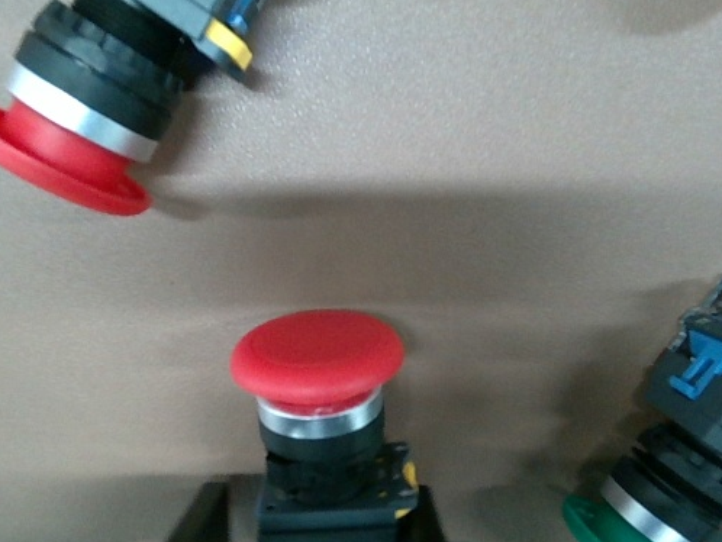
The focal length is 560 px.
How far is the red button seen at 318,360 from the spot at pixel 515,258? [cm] roughly 5.8 cm
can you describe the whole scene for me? three push-button switches are lying on a plain, beige-grey textured surface. two have red mushroom-shaped caps, one at the top left and one near the bottom middle, and a green-capped one is partly cut off at the bottom right. they all have black bodies with silver rings, and there are some soft shadows across the surface.
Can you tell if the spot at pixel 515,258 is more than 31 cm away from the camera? no
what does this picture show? it shows two red push buttons and a green one with black bodies and silver rings on a beige-grey surface.
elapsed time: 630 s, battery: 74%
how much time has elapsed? 630 seconds have elapsed.
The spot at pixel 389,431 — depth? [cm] roughly 15.4 cm
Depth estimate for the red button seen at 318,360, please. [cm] roughly 12.1 cm
